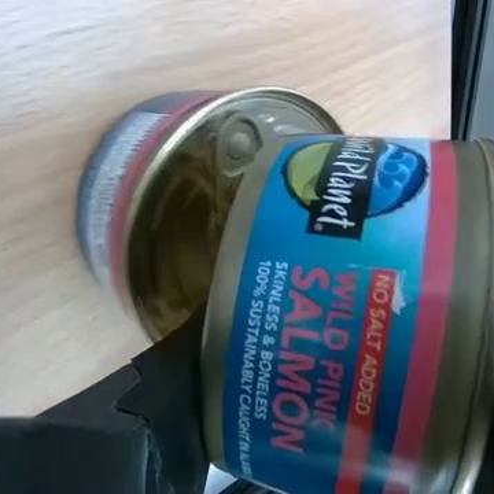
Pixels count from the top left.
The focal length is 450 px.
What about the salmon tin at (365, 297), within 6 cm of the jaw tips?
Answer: Yes.
